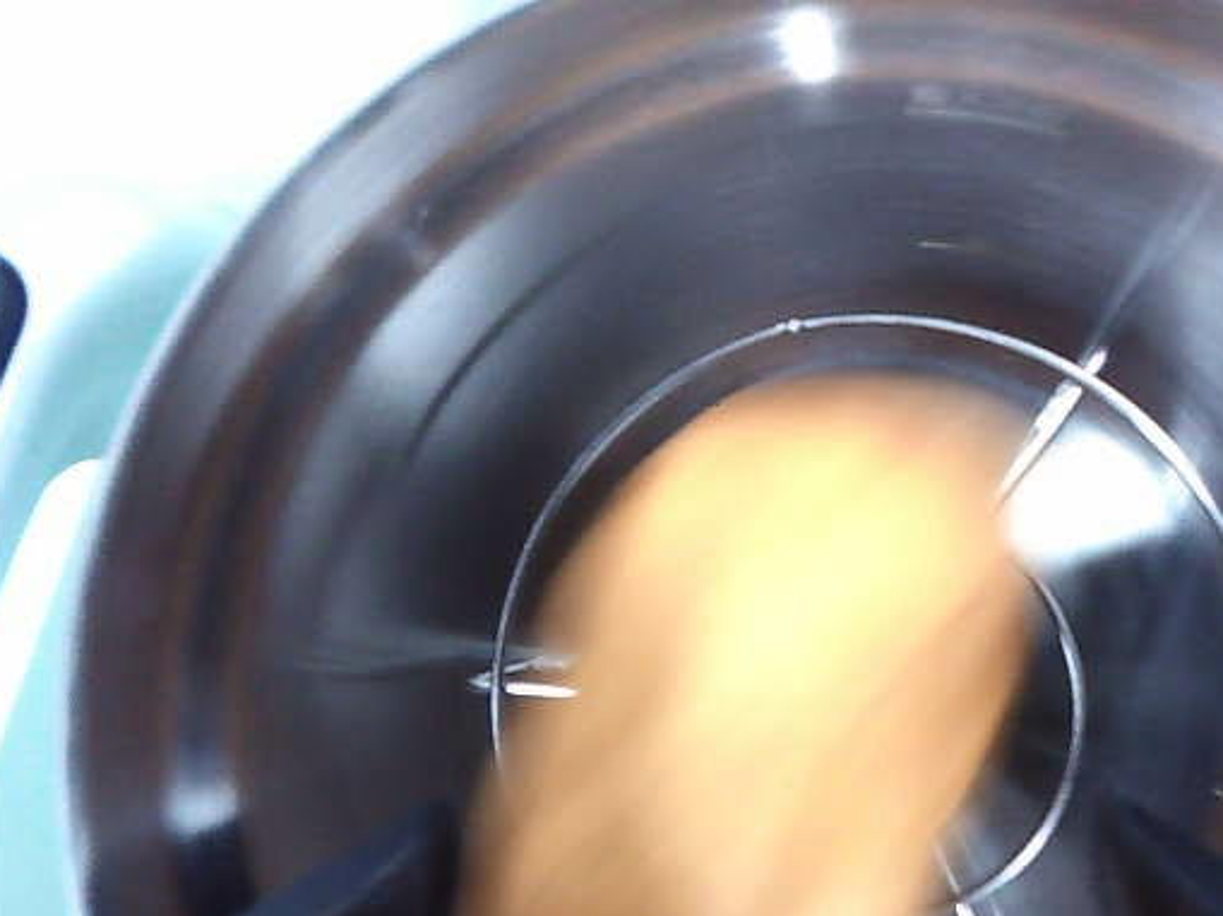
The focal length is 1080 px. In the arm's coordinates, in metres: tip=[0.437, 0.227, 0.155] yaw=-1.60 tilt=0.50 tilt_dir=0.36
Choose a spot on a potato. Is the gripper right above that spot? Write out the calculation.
Potato: pixel (743, 780)
Where the gripper would land: (782, 834)
Gap right in the image: about -0.001 m
Gap up in the image: about 0.007 m
Image right, in the arm's axes = (cos(yaw), sin(yaw)) = (cos(-1.60), sin(-1.60)) = (-0.029, -1.000)
Image up, in the arm's axes = (-sin(yaw), cos(yaw)) = (1.000, -0.029)
Move = gap right * image right + gap up * image up = -0.001 * (-0.029, -1.000) + 0.007 * (1.000, -0.029) = (0.007, 0.001) m
Target = tip + move = (0.437, 0.227) + (0.007, 0.001) = (0.444, 0.228) m
Length of the move = sqrt(0.007^2 + 0.001^2) = 0.007 m
Lined up (within 0.02 m)? 0.007 < 0.02, so yes
